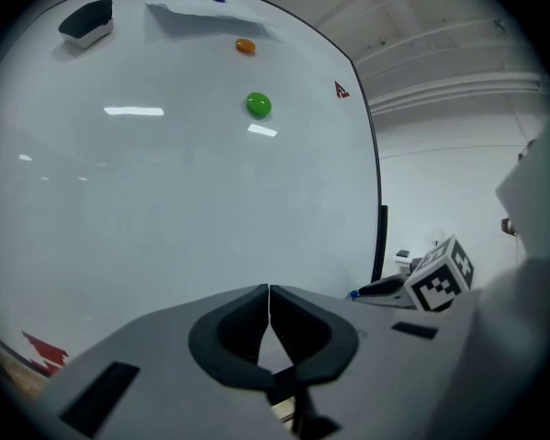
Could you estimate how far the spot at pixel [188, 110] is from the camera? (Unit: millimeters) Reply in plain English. Roughly 96 mm.
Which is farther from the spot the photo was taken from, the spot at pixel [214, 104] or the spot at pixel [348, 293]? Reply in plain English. The spot at pixel [348, 293], I'd say.
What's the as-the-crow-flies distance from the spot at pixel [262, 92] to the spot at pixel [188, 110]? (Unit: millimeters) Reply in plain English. Approximately 95 mm.
